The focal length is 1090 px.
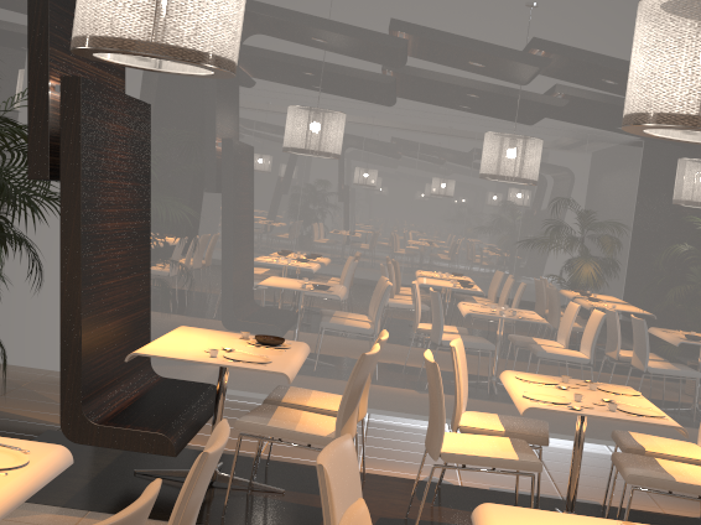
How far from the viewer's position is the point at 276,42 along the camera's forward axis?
7.95 meters

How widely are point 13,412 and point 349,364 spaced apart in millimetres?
2391

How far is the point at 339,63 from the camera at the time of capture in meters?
7.93

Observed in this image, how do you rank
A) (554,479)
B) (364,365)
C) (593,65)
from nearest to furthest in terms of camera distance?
1. (364,365)
2. (554,479)
3. (593,65)

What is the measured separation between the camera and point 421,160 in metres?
7.94

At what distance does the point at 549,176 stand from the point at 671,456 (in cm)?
270

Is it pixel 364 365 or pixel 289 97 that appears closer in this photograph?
pixel 364 365

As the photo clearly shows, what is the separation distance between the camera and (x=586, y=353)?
7961mm

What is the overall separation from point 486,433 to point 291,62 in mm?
3364

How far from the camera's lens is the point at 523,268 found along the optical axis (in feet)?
26.1

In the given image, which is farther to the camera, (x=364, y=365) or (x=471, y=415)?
(x=471, y=415)

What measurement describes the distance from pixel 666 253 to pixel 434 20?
240 cm

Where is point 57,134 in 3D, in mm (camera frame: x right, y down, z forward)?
(-1372, -603, 5166)

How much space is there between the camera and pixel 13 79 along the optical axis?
26.4 feet

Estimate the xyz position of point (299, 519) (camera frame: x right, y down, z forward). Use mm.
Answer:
(-247, 1246, 5391)

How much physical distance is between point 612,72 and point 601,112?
0.30 m

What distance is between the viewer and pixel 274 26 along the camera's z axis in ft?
26.0

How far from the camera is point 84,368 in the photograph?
5.14 meters

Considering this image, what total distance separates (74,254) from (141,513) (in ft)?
9.30

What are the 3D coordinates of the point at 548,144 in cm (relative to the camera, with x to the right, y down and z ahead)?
(144, -86, 789)

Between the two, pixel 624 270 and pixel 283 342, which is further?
pixel 624 270

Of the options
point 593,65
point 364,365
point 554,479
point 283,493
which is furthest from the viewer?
point 593,65

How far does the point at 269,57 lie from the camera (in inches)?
313
